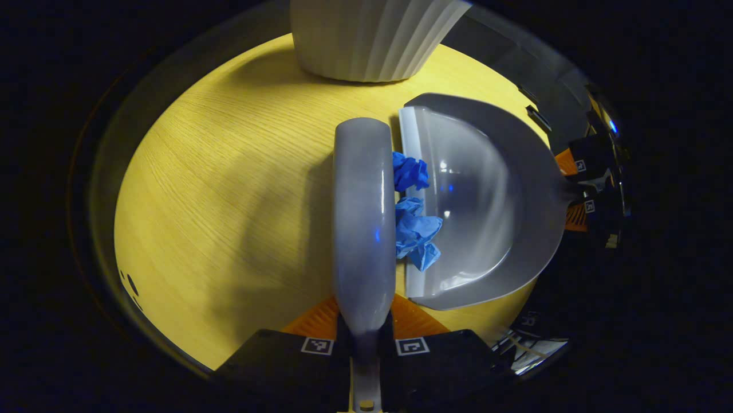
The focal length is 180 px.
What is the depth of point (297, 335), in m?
0.068
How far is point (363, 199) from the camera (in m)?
0.107
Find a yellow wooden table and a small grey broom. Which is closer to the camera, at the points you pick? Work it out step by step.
Yellow wooden table: pixel (229, 195), depth ≈ 14.0 cm
Small grey broom: pixel (364, 217), depth ≈ 10.5 cm
Depths: 10.5 < 14.0
Closer: small grey broom
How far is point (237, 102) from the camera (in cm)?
15.1
